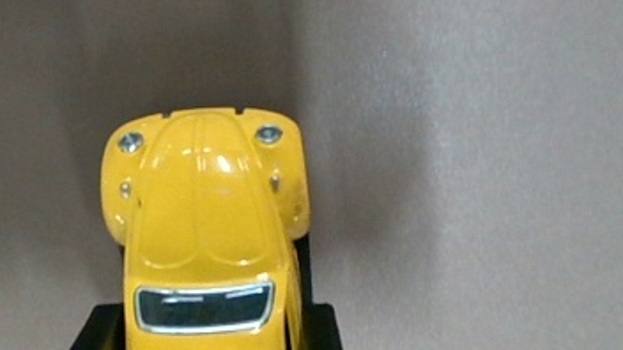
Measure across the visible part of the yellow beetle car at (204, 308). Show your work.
Real size ≈ 3.5 cm
Edge pixels: (125, 309), (300, 307)
Size in the image = √((300 - 125)² + (309 - 307)²) = 175 px
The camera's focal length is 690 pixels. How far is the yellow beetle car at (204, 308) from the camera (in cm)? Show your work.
Depth = focal length · real size / size in the image = 690 · 3.5 / 175 = 13.8 cm
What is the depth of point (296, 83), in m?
0.16
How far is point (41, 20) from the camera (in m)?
0.16
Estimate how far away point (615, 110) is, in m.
0.15
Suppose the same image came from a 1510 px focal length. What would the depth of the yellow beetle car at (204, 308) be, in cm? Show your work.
Depth = focal length · real size / size in the image = 1510 · 3.5 / 175 = 30.2 cm
